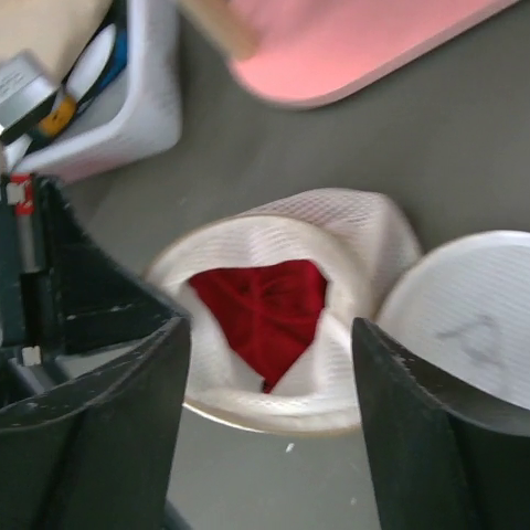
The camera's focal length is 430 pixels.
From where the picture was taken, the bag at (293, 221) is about 26.2 cm away.
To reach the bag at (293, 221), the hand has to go right.
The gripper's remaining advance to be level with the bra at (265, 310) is 9.7 cm.
